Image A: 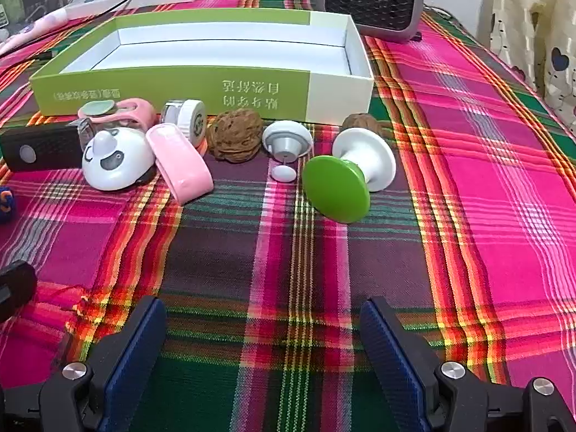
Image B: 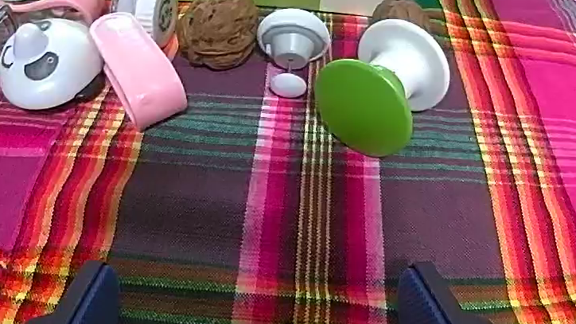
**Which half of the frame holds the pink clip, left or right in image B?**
left

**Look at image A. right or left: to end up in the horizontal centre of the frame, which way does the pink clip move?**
right

